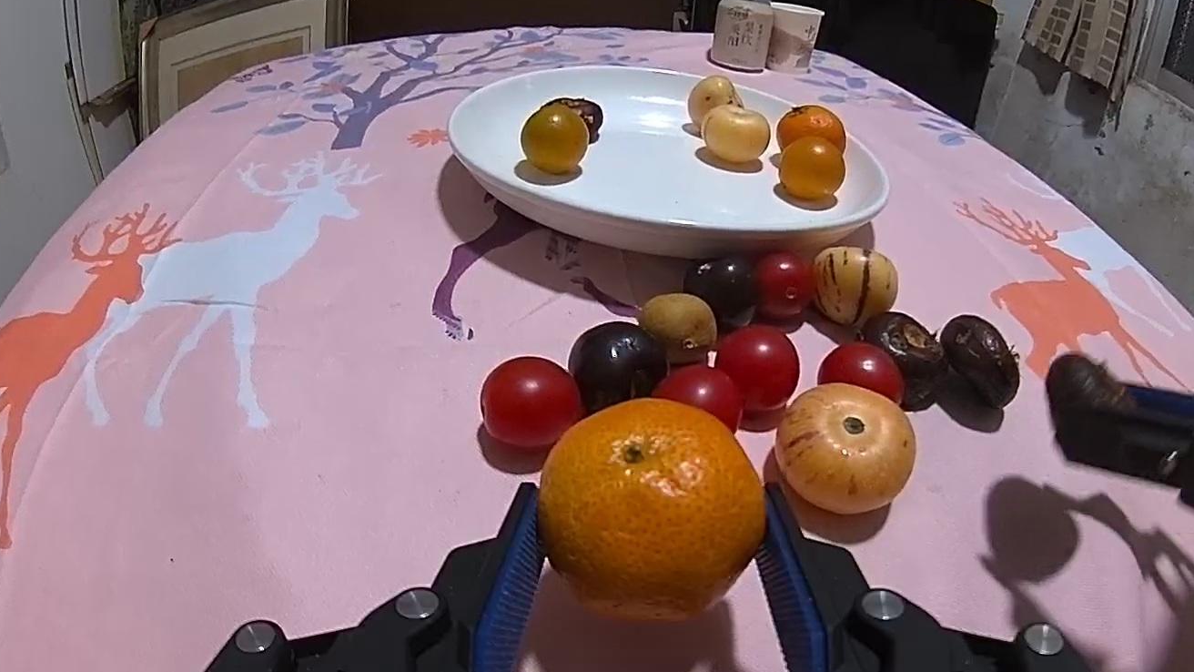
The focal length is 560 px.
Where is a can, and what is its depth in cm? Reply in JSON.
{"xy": [742, 30], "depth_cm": 54.4}
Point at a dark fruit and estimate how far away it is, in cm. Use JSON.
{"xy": [1077, 382], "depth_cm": 13.4}
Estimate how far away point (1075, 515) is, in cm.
16.8
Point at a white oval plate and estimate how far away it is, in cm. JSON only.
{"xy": [646, 188], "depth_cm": 30.0}
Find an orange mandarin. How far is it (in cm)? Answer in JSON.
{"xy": [651, 506], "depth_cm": 9.7}
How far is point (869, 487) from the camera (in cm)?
14.9
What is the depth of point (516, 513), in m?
0.105
